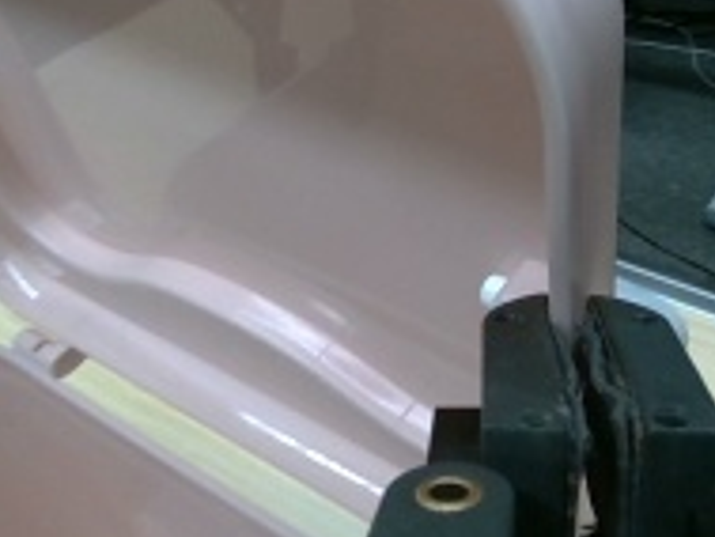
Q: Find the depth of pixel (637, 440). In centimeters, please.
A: It's about 7.3 centimeters away.
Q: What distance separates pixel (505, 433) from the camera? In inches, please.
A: Estimated at 3.0 inches.
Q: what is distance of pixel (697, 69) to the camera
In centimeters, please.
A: Close to 173.4 centimeters.
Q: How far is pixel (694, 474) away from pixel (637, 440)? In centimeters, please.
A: Straight line: 0.6 centimeters.
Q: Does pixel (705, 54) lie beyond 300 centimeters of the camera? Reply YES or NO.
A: NO
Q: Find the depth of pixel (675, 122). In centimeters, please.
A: Close to 160.2 centimeters.
